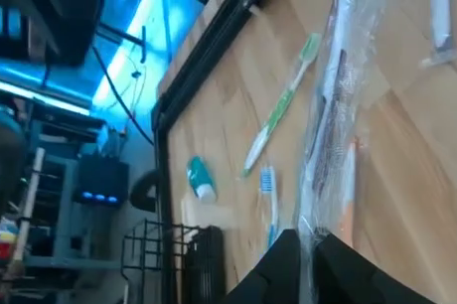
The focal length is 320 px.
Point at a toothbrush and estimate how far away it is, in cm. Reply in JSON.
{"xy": [311, 48], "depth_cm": 35.9}
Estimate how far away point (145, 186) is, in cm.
59.7
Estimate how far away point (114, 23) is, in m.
4.21
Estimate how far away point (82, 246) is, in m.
3.29
